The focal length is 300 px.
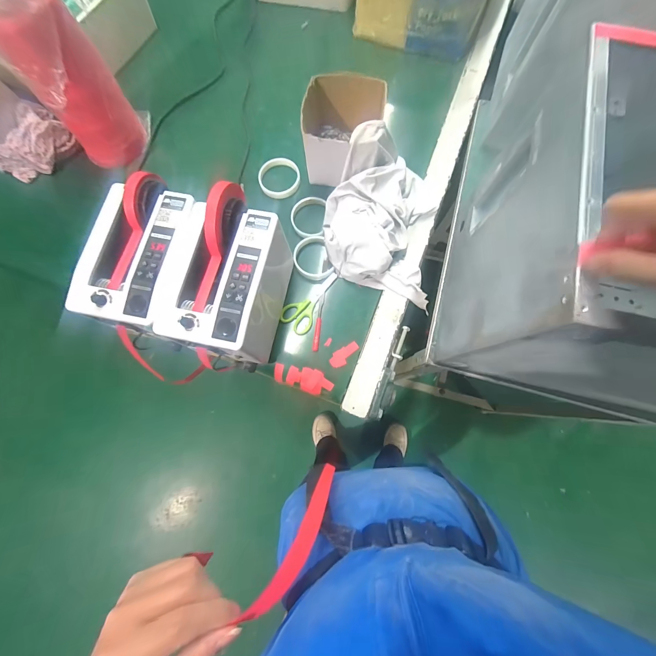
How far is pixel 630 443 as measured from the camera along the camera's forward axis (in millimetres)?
1157

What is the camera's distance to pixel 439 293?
0.570m

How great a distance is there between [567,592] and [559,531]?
0.578ft

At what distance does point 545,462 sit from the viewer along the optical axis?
1.155m

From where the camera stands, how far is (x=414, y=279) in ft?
1.802

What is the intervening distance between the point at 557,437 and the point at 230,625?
1.380 metres

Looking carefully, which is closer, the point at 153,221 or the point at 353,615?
the point at 353,615

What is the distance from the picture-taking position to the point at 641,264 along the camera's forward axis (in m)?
0.189

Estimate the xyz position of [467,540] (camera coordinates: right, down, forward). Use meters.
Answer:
(0.158, 0.241, 0.340)

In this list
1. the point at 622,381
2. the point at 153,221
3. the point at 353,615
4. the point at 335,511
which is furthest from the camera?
the point at 622,381

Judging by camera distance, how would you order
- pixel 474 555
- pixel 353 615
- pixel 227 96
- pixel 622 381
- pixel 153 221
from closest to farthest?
pixel 353 615
pixel 474 555
pixel 153 221
pixel 622 381
pixel 227 96

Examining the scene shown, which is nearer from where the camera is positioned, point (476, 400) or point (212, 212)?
point (212, 212)

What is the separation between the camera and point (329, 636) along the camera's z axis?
18.7 centimetres

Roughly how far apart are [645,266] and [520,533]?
1.317m

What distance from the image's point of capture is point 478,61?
2.184 feet

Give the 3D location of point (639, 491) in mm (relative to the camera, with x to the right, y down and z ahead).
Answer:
(1176, 617, 1132)

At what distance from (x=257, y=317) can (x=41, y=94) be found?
0.498 m

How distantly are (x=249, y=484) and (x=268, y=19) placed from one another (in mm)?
1542

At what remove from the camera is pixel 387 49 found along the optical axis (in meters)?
0.713

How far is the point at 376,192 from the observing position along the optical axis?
531mm

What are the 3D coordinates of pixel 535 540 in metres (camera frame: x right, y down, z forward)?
(0.757, 0.774, 1.095)

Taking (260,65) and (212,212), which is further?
(260,65)

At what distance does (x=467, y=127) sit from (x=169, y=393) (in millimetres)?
1385
